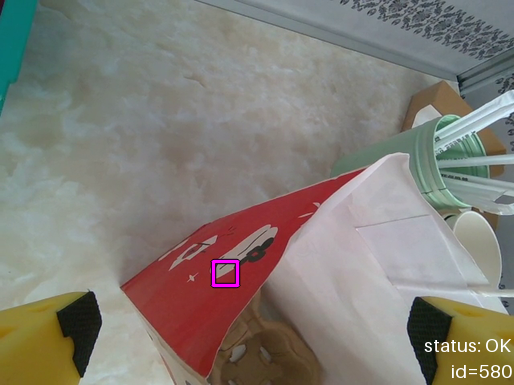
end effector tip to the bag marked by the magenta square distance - 5.4 centimeters
